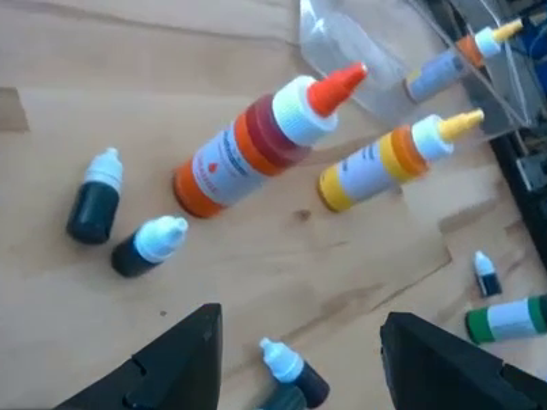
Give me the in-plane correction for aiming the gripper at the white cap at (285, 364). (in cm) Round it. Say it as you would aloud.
left zero centimetres, then down nine centimetres
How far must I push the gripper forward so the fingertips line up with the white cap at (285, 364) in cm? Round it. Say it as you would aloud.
eleven centimetres
